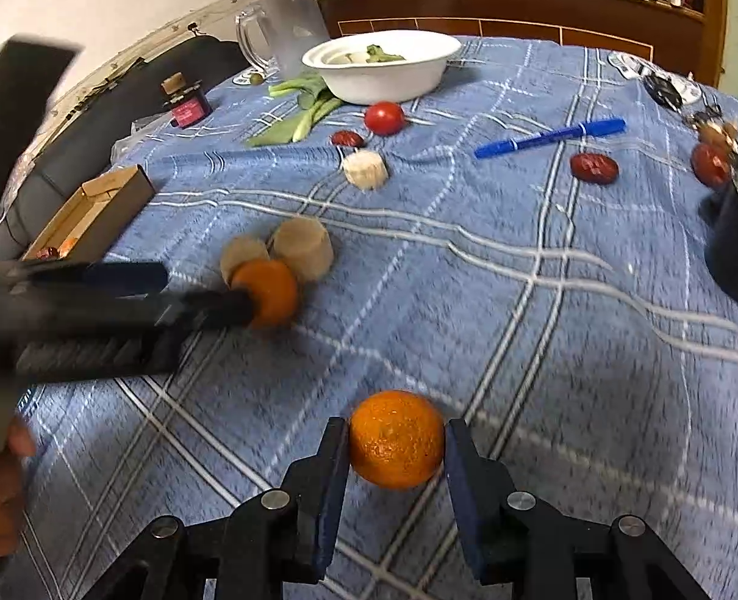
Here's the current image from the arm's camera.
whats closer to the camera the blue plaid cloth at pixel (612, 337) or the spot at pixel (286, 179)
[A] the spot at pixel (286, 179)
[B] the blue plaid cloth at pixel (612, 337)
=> [B]
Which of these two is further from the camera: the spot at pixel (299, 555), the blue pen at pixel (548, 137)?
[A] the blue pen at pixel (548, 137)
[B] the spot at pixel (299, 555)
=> [A]
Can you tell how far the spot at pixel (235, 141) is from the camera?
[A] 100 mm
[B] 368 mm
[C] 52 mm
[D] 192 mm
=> [B]
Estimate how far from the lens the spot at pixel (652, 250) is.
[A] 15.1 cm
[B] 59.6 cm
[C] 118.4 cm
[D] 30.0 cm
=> [A]
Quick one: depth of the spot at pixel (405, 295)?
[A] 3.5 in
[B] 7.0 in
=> [B]
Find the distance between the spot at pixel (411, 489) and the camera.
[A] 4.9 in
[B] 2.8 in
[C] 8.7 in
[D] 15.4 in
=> [A]
